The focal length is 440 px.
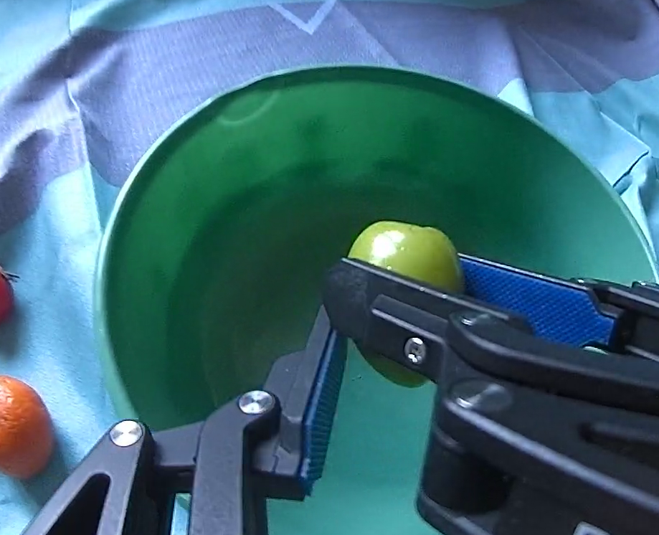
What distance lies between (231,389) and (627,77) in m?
0.515

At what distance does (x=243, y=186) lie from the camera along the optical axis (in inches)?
8.07

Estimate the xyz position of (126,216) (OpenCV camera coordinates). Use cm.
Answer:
(-6.9, -1.5, 13.7)

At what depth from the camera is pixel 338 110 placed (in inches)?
7.95

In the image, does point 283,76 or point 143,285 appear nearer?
point 143,285

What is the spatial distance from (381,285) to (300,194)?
136 mm

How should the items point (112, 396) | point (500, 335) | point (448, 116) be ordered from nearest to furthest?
1. point (500, 335)
2. point (112, 396)
3. point (448, 116)

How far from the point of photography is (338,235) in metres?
0.225

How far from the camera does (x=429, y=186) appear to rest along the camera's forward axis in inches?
9.16

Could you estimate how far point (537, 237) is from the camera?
0.203m

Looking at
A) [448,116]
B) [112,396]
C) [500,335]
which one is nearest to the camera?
[500,335]

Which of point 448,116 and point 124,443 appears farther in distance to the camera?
point 448,116

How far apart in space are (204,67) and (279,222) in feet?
0.492

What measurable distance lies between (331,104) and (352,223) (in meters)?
0.063

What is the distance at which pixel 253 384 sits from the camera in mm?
182

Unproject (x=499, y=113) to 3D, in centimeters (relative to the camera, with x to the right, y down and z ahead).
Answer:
(8.0, -7.3, 18.9)

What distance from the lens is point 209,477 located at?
0.068 m

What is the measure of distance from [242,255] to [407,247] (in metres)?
0.108

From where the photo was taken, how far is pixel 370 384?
0.624ft

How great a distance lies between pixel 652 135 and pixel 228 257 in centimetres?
44.8

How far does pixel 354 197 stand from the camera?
0.234 metres

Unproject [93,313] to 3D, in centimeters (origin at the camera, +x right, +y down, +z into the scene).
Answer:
(-6.9, 1.5, 11.4)

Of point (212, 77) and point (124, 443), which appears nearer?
point (124, 443)
